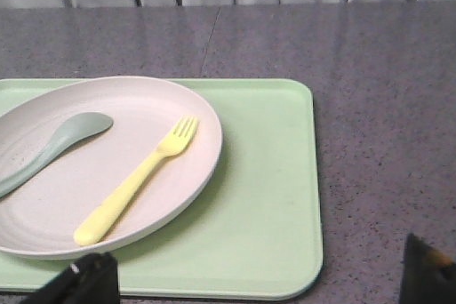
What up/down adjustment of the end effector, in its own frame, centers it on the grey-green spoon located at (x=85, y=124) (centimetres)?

down by 4.4 centimeters

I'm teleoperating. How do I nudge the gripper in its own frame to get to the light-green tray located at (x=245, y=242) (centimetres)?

left by 0.6 centimeters; down by 10.2 centimeters; forward by 19.0 centimeters

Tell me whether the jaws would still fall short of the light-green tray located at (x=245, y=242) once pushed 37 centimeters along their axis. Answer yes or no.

no

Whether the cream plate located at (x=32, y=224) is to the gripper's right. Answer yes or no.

no

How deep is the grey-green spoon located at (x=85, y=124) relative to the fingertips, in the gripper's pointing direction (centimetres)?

30.8 centimeters

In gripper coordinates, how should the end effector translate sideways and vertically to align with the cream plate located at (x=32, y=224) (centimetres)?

left by 17.6 centimeters; down by 9.9 centimeters

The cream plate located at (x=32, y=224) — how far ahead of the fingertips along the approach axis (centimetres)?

21.2 centimeters

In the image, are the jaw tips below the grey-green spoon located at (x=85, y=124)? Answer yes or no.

yes

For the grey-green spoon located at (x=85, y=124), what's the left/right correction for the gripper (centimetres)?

left by 16.1 centimeters

